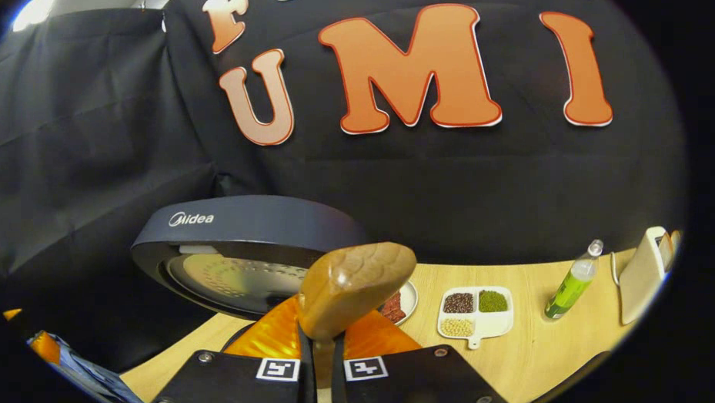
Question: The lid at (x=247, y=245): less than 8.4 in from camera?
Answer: Yes

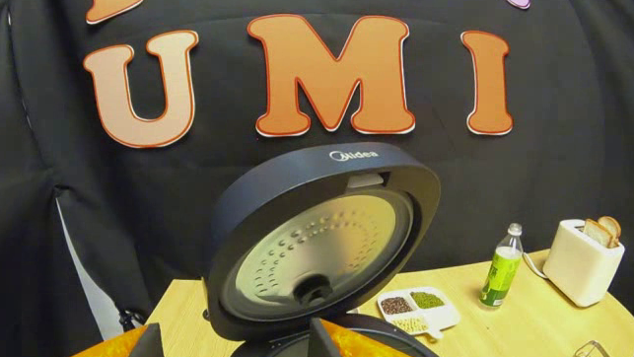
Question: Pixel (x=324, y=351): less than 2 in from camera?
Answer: No

